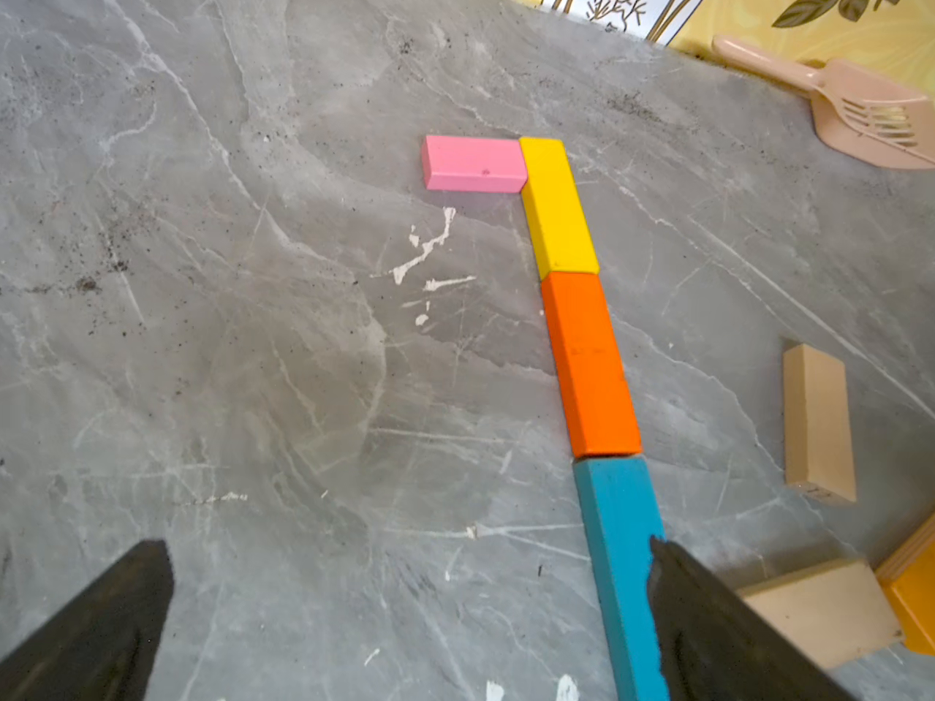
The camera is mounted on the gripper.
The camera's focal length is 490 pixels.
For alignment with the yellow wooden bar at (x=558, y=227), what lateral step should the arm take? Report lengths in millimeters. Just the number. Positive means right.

91

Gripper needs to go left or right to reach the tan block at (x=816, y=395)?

right

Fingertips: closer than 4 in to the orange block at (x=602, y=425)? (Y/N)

N

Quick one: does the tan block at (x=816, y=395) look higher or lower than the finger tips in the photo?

higher

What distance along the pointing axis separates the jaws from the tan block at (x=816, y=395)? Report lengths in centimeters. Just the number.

14.7

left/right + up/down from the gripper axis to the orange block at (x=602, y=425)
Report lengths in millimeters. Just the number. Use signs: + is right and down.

[96, 69]

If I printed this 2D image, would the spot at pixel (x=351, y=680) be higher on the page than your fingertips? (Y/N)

N

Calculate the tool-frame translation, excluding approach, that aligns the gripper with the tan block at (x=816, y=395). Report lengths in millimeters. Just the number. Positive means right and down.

[222, 75]

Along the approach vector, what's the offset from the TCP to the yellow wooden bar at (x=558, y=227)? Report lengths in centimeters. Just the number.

20.4

